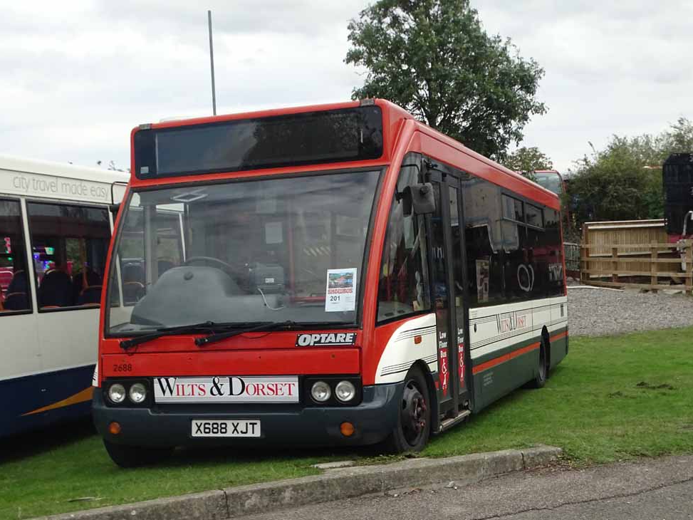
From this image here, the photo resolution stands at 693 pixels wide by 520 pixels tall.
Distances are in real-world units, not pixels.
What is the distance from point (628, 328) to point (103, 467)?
15939 mm

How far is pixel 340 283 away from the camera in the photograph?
771 centimetres

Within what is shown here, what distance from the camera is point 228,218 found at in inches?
321

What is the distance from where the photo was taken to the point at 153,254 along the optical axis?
8.23 metres

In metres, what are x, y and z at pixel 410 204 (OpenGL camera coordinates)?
(0.50, 0.43, -8.31)

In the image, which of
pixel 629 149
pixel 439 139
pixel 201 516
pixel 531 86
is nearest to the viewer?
pixel 201 516

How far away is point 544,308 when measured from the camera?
1470 centimetres

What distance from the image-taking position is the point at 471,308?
33.2 feet

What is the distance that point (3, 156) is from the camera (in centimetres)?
1012

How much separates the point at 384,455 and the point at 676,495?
2213 mm

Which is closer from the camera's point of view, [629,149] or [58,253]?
[58,253]

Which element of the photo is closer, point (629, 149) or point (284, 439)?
point (284, 439)

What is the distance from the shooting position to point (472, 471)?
7.41 meters

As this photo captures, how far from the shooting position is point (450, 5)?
37.0 metres

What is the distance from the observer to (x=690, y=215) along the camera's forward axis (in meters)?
34.3

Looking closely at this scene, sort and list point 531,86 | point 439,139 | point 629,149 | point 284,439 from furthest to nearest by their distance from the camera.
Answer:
1. point 629,149
2. point 531,86
3. point 439,139
4. point 284,439

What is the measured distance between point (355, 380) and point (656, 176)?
161ft

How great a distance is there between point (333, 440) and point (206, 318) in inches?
51.4

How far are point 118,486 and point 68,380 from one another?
3.51 metres

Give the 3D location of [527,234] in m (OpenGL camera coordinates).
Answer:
(2.37, 0.34, -13.84)

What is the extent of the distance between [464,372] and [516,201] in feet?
13.0

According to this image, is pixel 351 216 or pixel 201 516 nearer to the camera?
pixel 201 516

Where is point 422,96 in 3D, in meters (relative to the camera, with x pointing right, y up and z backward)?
(2.64, 5.65, -36.54)
